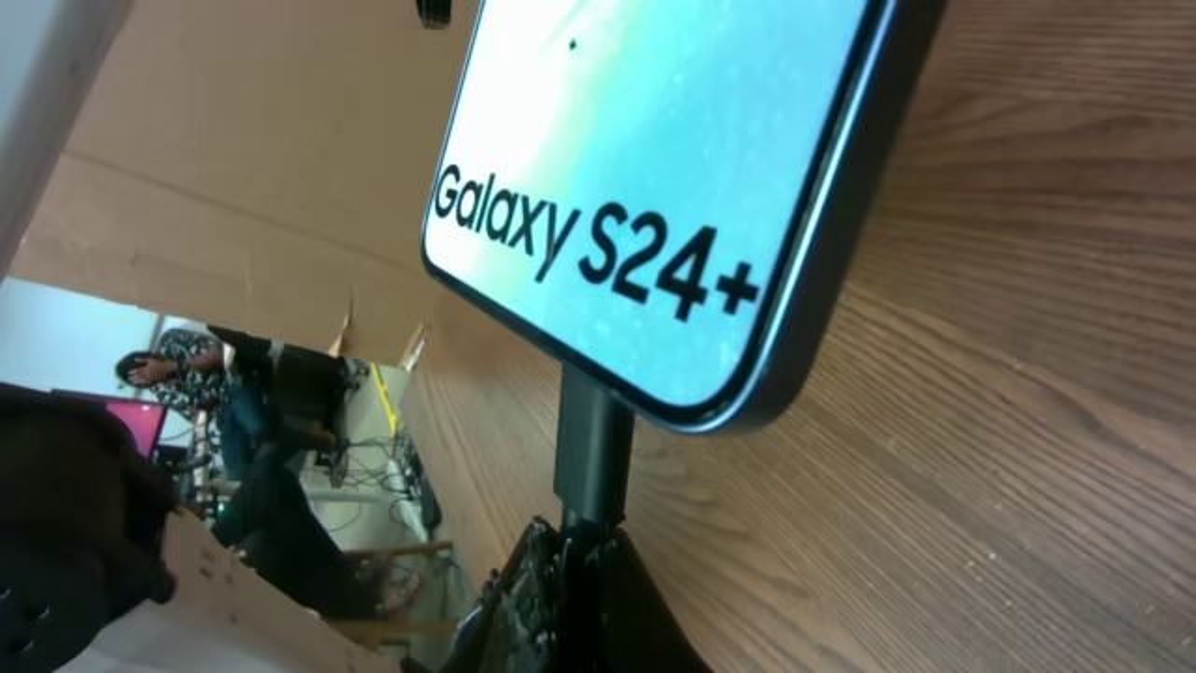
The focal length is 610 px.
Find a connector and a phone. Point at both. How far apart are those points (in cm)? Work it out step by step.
Connector: pixel (597, 440), depth: about 8.4 cm
Phone: pixel (653, 169), depth: about 6.3 cm
Offset in the image plane: about 3.2 cm
Depth offset = 8.4 - 6.3 = 2.1 cm
Total distance = sqrt(offset in the image plane^2 + depth offset^2) = sqrt(3.2^2 + 2.1^2) = 3.8 cm
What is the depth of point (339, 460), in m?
3.22
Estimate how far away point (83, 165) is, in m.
0.61
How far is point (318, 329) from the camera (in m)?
0.81
